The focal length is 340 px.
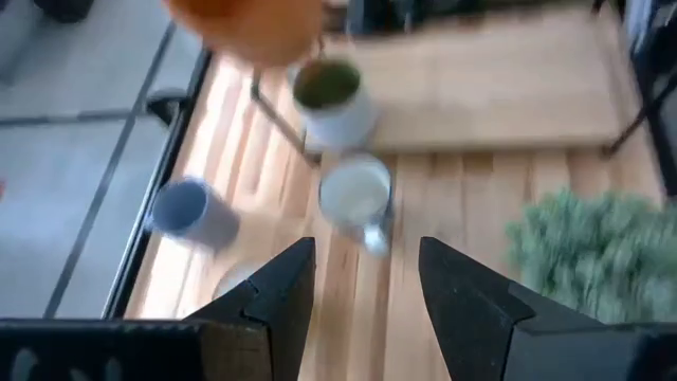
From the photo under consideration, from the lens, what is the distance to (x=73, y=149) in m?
2.12

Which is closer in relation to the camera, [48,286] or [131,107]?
[48,286]

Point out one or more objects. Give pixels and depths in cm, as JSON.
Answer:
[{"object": "white mug", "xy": [355, 191], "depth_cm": 42.1}, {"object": "blue-grey mug", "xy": [190, 207], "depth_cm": 50.2}]

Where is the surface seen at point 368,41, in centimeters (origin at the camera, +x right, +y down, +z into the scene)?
(4.7, -25.7, 57.7)

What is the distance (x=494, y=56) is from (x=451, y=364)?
51.0cm

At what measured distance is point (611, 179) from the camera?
422 millimetres

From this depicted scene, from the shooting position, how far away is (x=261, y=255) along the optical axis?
509 mm

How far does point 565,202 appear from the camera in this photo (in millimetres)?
323

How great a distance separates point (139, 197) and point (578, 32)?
195.4 cm

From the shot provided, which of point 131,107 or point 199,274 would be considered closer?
point 199,274

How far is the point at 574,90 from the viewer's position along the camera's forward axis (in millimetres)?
436

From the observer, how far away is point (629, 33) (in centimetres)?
46.3

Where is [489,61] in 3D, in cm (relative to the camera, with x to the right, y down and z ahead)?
(21.3, -18.9, 48.9)

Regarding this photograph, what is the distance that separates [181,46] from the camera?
2.28 m

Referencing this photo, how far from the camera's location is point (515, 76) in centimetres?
46.7

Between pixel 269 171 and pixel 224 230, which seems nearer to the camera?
pixel 224 230

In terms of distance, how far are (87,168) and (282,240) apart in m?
2.08

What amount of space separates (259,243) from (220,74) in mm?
394
